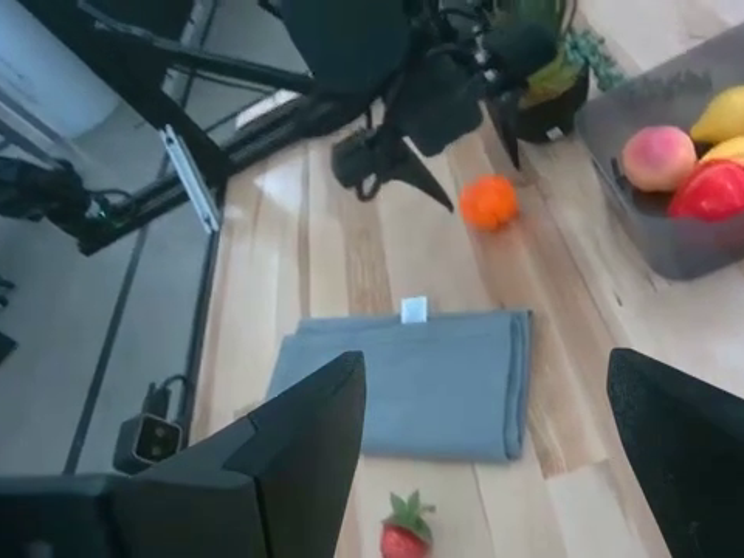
Prompt: With col = int(2 * x / width), which index would the small potted spiky plant near (554, 99) get, column 0 or column 1?
Response: Column 1.

Prompt: If the gripper swept sideways toward the small potted spiky plant near (554, 99), which of its sides, left or right, would the gripper reach first, as seen from the camera?
Response: Left.

Prompt: Slicing the image top to bottom at a point between the red fruit near (719, 192) and the strawberry near (416, 535), would the red fruit near (719, 192) be in the left or right half?
Response: Right.

Prompt: Swiping the red fruit near (719, 192) away from the gripper: right or left, from the camera's view?
Response: Right.

